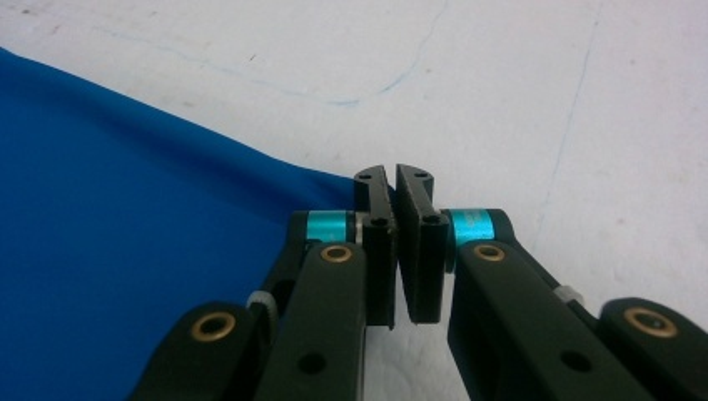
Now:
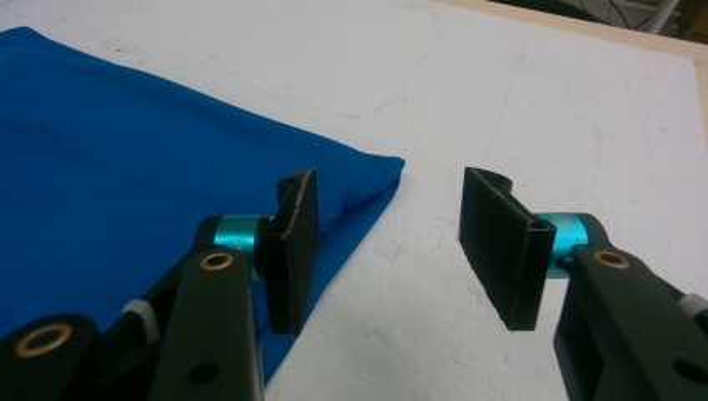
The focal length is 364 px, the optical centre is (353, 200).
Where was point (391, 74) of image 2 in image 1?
[406, 24]
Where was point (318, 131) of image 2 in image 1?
[297, 132]
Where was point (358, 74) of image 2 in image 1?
[356, 28]
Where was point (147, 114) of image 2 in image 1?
[53, 120]
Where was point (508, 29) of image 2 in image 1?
out of view
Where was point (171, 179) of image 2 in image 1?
[81, 233]
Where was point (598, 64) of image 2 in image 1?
out of view
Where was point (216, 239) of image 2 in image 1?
on the gripper
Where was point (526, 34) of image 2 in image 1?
out of view
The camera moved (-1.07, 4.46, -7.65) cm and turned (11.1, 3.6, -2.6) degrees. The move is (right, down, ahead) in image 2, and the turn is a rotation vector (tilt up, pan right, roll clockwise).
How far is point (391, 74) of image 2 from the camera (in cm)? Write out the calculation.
Match in image 1: (406, 24)
Lens distortion: small
Without the rotation = (406, 24) rotated by (-11.1, -3.6, 2.6) degrees = (386, 107)
Shift in y = 107 − 74 = 33 px
Pixels from centre = 107 − 200 = -93 px
Depth = (focal length × move down − pixels from centre × move ahead) / shift = (364 × 4.46 − (-93) × (-7.65)) / 33 = (1623.44 − 711.45) / 33 = 911.99 / 33 = 27.6 cm
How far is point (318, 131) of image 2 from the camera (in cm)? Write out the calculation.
Match in image 1: (297, 132)
Lens distortion: small
Without the rotation = (297, 132) rotated by (-11.1, -3.6, 2.6) degrees = (276, 200)
Shift in y = 200 − 131 = 69 px
Pixels from centre = 200 − 200 = 0 px
Depth = (focal length × move down − pixels from centre × move ahead) / shift = (364 × 4.46 − 0 × (-7.65)) / 69 = (1623.44 − 0) / 69 = 1623.44 / 69 = 23.5 cm
